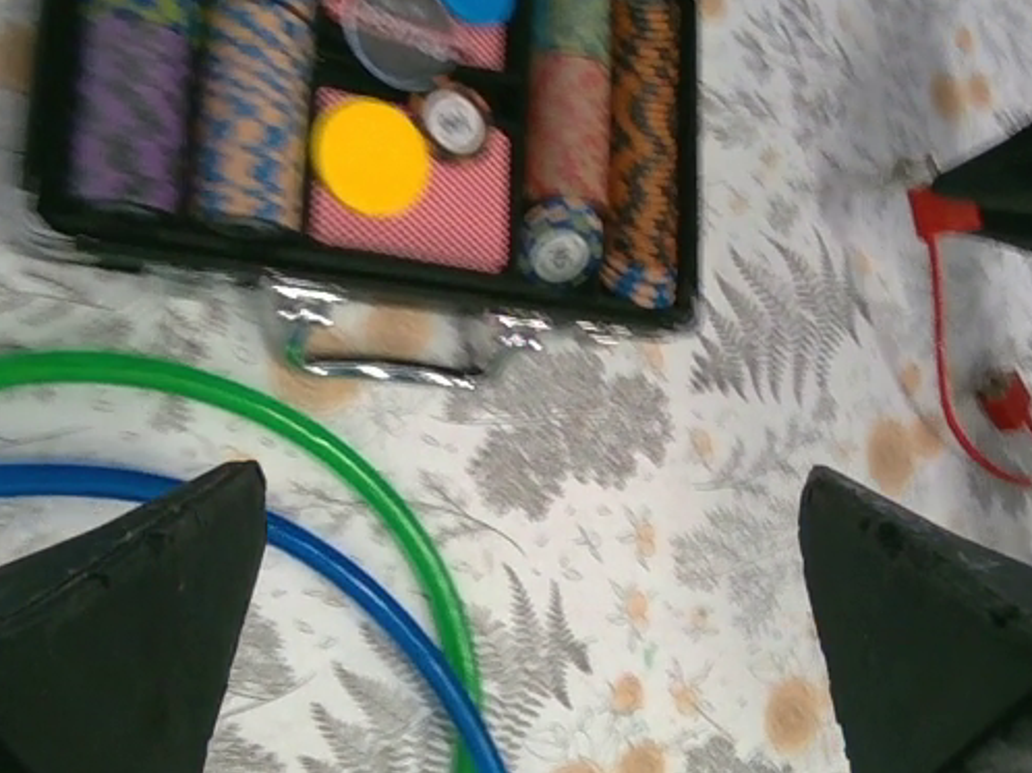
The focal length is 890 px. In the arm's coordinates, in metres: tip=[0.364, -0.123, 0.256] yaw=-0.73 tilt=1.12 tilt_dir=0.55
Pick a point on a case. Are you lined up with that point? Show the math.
Case: pixel (376, 278)
Spot straight below the gripper: (223, 503)
Gap right in the picture ≈ 0.047 m
Gap up in the picture ≈ 0.090 m
Picture right, in the arm's axes = (cos(yaw), sin(yaw)) = (cos(-0.73), sin(-0.73)) = (0.745, -0.667)
Picture up, in the arm's axes = (-sin(yaw), cos(yaw)) = (0.667, 0.745)
Move = gap right · picture right + gap up · picture up = 0.047 · (0.745, -0.667) + 0.090 · (0.667, 0.745) = (0.095, 0.036) m
New position = tip + move = (0.364, -0.123) + (0.095, 0.036) = (0.459, -0.087) m
Distance to move = √(0.095² + 0.036²) = 0.102 m
Lined up (within 0.02 m)? 0.102 ≥ 0.02, so no
